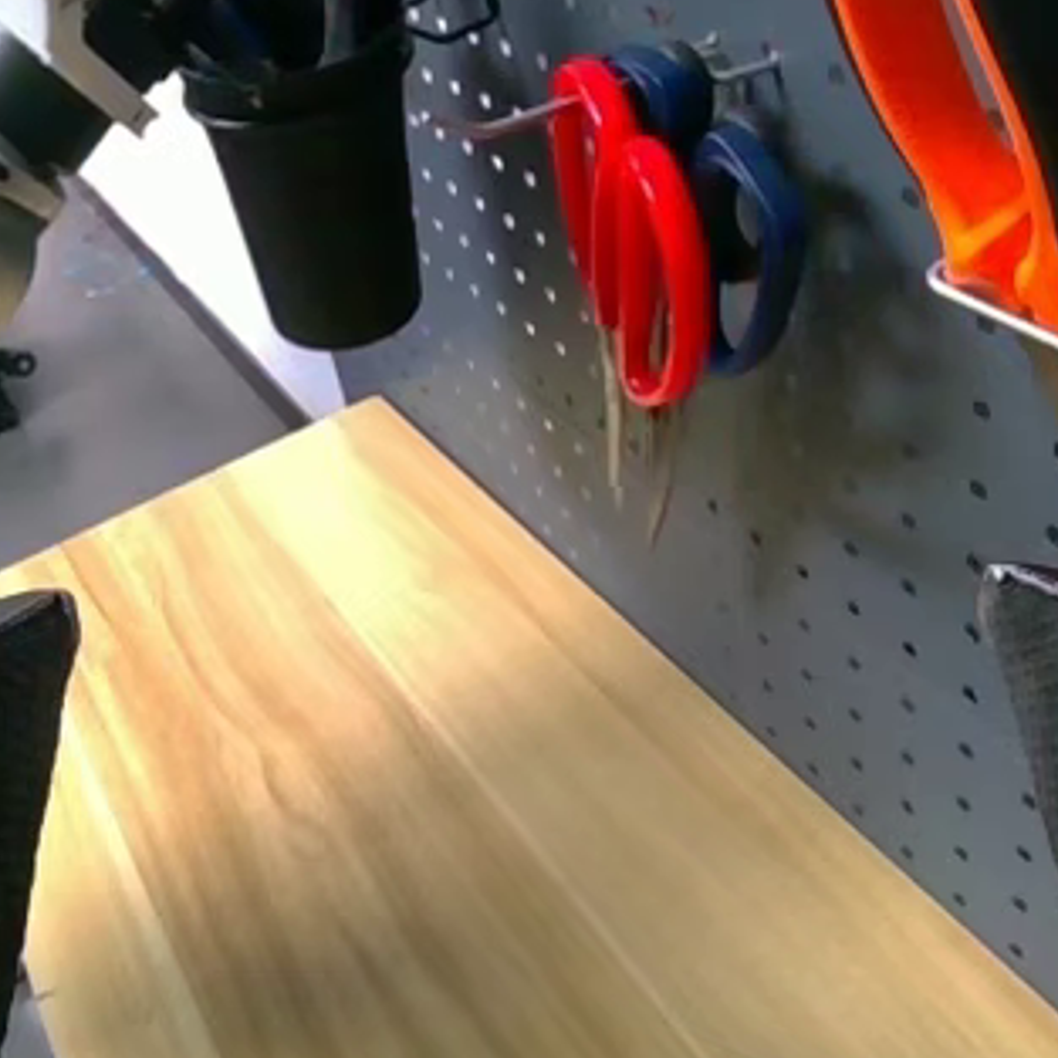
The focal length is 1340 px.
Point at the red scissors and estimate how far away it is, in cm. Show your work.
Pixel: (630, 218)
Opposite edges: (583, 59), (685, 395)
Apparent size = sqrt((685 - 583)^2 + (395 - 59)^2) = 351 px
Actual size ≈ 8.8 cm
Depth = focal length * actual size / apparent size = 1340 * 8.8 / 351 = 33.6 cm
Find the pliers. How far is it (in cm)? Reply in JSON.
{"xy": [1036, 211], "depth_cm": 21.4}
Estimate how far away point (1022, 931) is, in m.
0.411
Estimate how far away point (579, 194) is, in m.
0.356
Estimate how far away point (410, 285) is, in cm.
50.9
